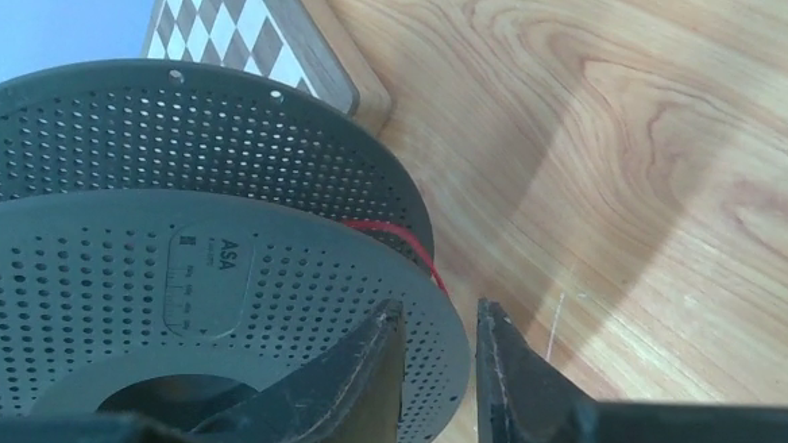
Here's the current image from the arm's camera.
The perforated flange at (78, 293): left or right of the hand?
left
